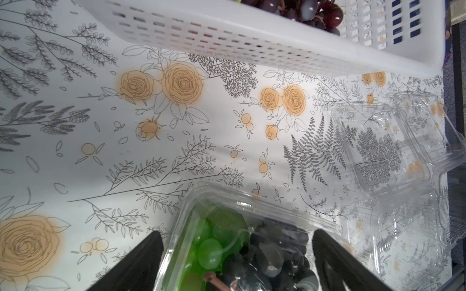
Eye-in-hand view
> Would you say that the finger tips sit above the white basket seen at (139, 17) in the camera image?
no
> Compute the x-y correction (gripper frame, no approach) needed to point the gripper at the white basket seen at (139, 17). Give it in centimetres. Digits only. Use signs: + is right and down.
(-5.6, -10.7)
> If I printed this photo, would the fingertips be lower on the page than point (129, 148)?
yes
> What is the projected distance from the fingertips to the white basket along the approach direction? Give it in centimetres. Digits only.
5.5
